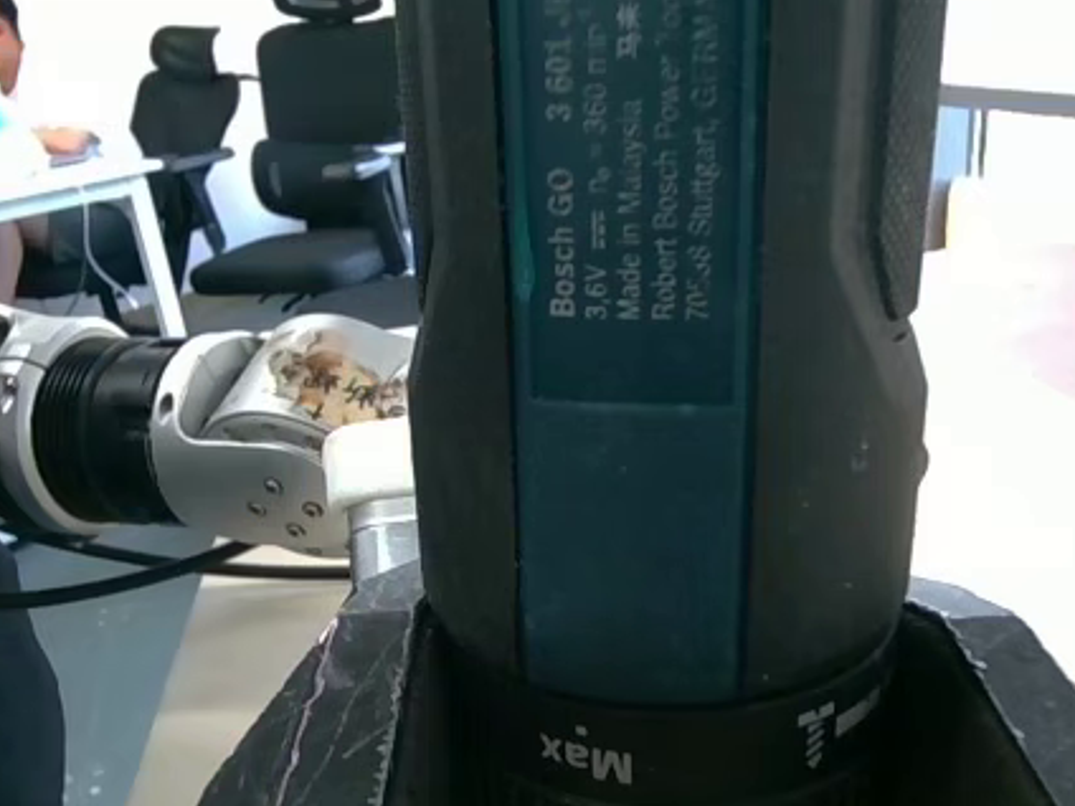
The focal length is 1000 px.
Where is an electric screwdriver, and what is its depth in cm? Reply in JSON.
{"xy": [673, 79], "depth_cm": 5.8}
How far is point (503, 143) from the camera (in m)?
0.061
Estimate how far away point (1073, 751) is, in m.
0.063
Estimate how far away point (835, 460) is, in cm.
6.4
